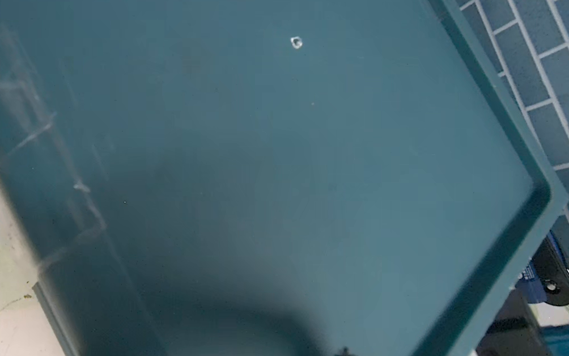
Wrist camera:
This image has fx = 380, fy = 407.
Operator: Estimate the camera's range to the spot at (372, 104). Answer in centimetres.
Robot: Depth: 14.6 cm.
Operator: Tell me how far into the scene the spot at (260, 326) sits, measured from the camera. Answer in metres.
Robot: I'd say 0.102 m.
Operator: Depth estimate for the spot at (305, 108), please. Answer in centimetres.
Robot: Estimated at 12.6 cm.
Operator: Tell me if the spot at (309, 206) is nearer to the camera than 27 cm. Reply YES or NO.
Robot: YES.
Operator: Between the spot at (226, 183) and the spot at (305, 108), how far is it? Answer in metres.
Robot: Estimated: 0.040 m.
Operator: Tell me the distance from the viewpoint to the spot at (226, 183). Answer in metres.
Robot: 0.103 m, roughly.
